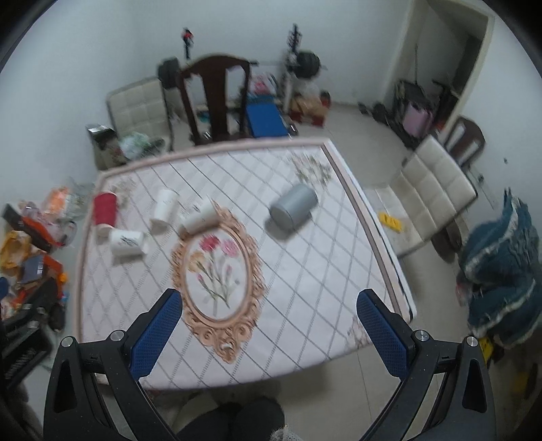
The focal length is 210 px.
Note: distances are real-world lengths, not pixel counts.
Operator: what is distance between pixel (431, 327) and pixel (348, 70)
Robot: 109.4 in
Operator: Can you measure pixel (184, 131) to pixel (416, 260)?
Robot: 94.2 in
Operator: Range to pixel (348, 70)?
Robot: 73.5 in
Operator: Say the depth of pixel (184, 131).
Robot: 71.8 in
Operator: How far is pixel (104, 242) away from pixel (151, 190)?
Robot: 8.5 in
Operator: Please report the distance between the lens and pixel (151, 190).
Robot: 22.0 in
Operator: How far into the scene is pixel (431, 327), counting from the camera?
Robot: 41.0 in
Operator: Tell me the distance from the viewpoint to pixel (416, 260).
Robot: 51.3 in
